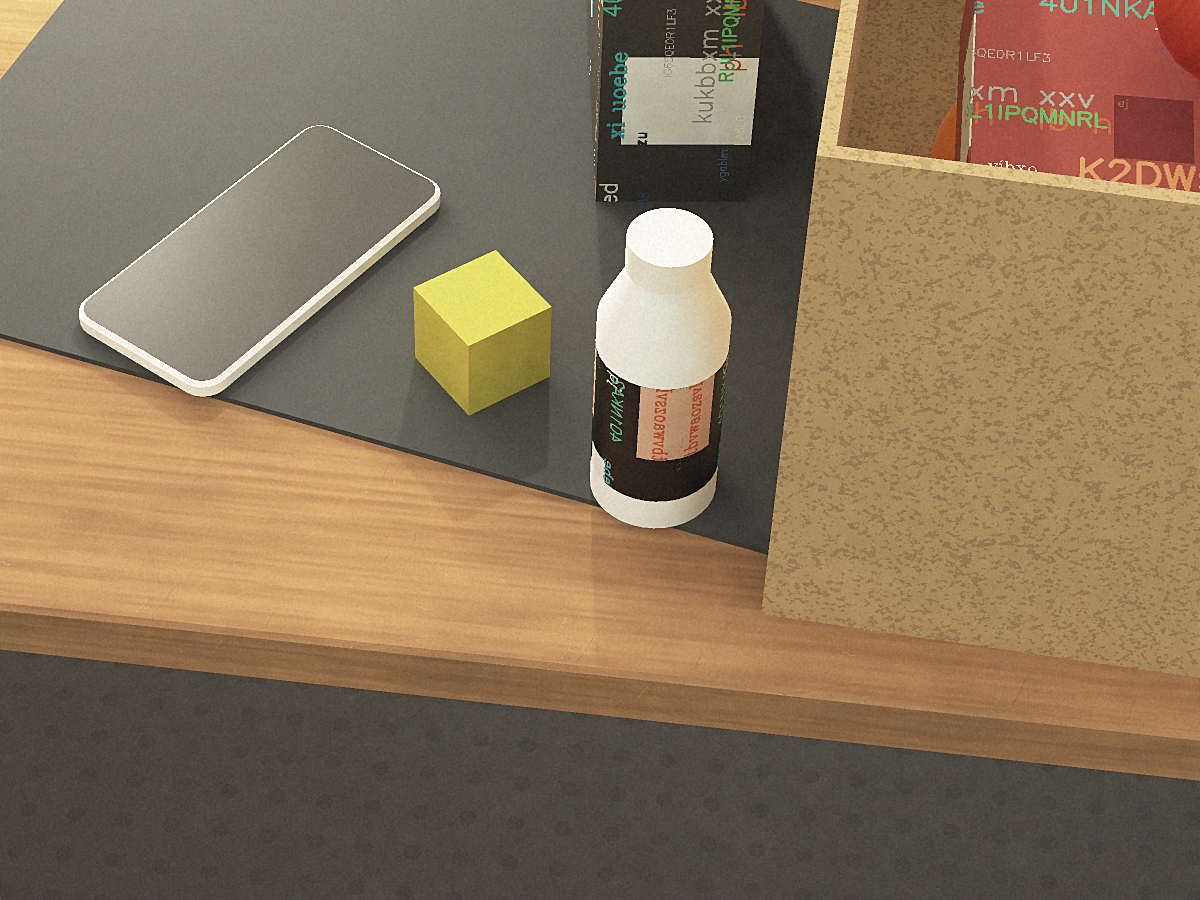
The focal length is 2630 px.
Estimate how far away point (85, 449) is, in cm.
100.5
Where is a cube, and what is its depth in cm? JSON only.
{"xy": [482, 332], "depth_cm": 99.7}
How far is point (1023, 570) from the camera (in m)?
0.920
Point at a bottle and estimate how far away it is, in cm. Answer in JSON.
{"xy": [660, 375], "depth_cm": 92.4}
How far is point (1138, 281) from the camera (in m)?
0.815
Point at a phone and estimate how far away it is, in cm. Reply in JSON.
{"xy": [259, 260], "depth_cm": 106.3}
